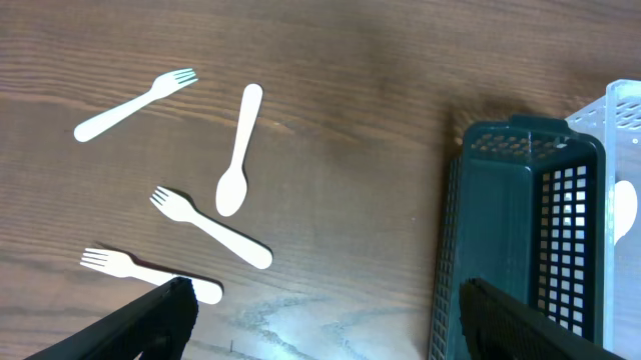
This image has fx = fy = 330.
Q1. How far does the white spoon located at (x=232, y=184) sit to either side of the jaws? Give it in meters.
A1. 0.104 m left

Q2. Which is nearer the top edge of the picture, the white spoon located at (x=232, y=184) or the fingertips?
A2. the white spoon located at (x=232, y=184)

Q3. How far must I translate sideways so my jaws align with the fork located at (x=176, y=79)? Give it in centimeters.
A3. 18.0 cm left

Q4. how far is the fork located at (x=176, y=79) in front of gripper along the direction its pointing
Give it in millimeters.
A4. 341 mm

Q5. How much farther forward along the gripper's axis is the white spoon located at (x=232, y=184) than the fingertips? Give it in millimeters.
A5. 267 mm

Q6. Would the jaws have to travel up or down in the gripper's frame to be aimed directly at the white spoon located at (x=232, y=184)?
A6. down

